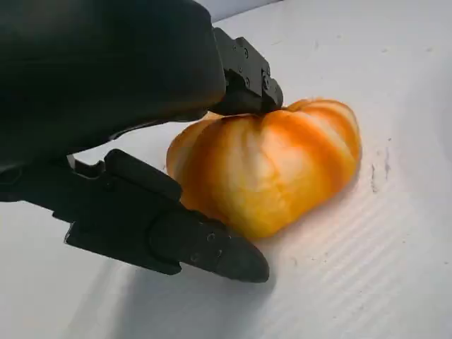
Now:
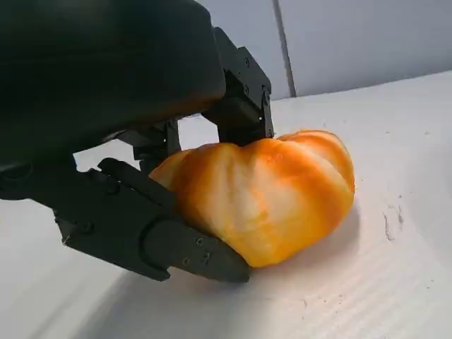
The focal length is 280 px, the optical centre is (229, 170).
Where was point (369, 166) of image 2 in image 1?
[361, 101]
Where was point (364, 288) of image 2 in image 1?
[348, 244]
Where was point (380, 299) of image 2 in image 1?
[361, 255]
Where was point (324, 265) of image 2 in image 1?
[313, 222]
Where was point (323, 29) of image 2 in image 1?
out of view
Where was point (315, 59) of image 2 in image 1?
out of view
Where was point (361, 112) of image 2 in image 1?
[357, 23]
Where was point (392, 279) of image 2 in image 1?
[373, 234]
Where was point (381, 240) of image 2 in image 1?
[367, 192]
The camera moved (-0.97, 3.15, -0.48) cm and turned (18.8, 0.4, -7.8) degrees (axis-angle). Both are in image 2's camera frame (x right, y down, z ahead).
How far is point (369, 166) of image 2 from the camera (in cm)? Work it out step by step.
In image 1: (361, 101)
Lens distortion: small
Without the rotation = (361, 101) rotated by (-18.8, -0.4, 7.8) degrees = (358, 212)
Parallax in y = 212 − 166 = 46 px
Pixels from centre = 212 − 170 = 42 px
Depth = (focal length × move down − pixels from centre × move ahead) / parallax = (280 × 3.15 − 42 × (-0.48)) / 46 = (882 − (-20.16)) / 46 = 902.16 / 46 = 19.6 cm
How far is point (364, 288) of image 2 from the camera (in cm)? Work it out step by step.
In image 1: (348, 244)
Lens distortion: small
Without the rotation = (348, 244) rotated by (-18.8, -0.4, 7.8) degrees = (346, 375)
Parallax in y = 375 − 288 = 87 px
Pixels from centre = 375 − 170 = 205 px
Depth = (focal length × move down − pixels from centre × move ahead) / parallax = (280 × 3.15 − 205 × (-0.48)) / 87 = (882 − (-98.4)) / 87 = 980.4 / 87 = 11.3 cm
